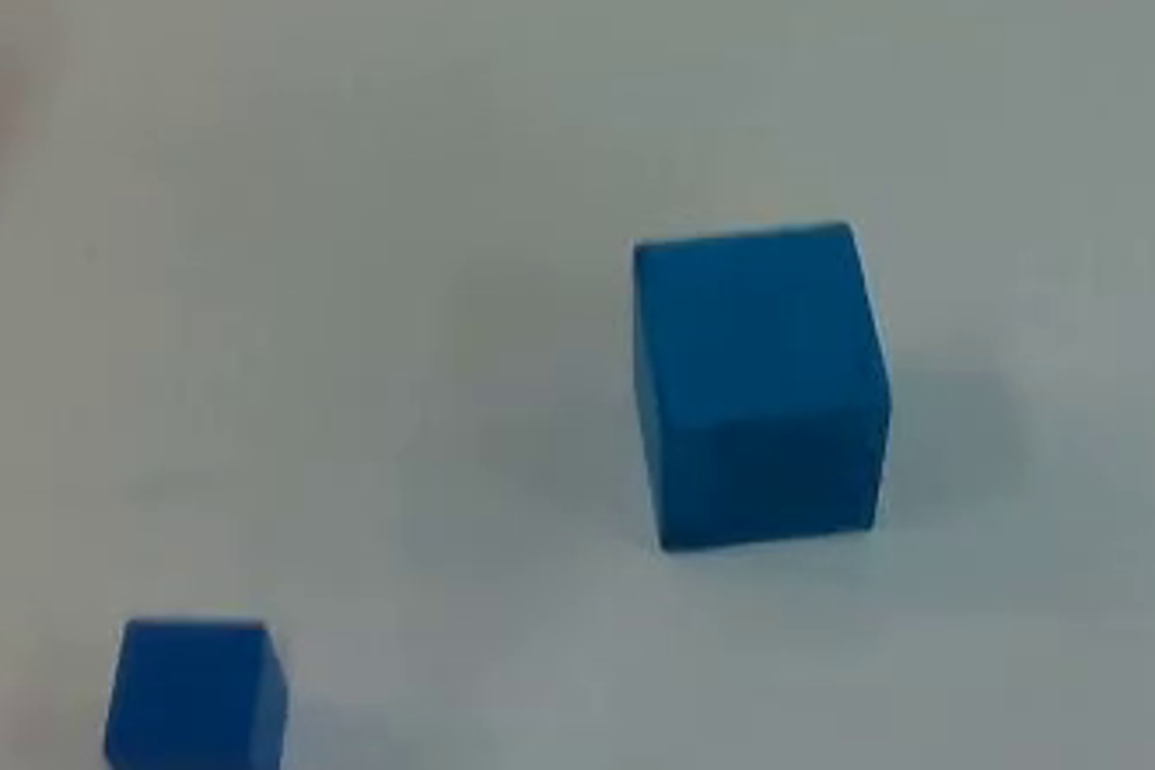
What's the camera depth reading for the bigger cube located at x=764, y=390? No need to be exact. Approx. 17 inches.
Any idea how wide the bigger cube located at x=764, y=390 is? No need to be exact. Approx. 2 inches.
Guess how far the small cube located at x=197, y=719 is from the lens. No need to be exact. Approx. 16 inches.
